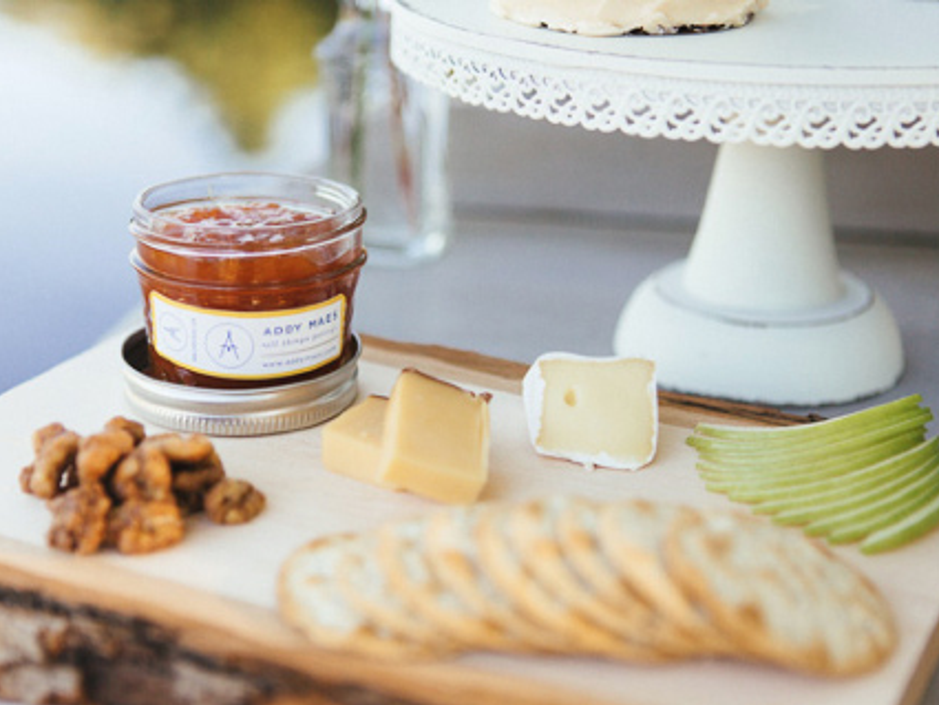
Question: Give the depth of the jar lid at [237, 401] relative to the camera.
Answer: 60.4 centimetres

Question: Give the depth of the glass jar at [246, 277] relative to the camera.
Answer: 59.7 centimetres

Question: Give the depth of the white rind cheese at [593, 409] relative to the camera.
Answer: 59.5 centimetres

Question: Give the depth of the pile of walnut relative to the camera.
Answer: 55.2 centimetres

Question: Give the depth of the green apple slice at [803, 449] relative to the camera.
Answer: 59.0 centimetres

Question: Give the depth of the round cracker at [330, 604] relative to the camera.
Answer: 50.7 centimetres

